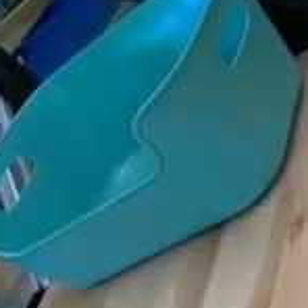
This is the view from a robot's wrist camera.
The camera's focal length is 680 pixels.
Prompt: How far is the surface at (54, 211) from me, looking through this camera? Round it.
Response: 19 inches

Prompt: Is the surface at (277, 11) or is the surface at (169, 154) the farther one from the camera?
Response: The surface at (277, 11)

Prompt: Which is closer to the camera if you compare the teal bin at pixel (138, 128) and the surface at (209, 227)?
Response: The teal bin at pixel (138, 128)

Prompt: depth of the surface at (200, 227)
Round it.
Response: 14 inches

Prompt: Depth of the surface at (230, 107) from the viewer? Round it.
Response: 13 inches

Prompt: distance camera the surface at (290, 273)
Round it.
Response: 11 inches

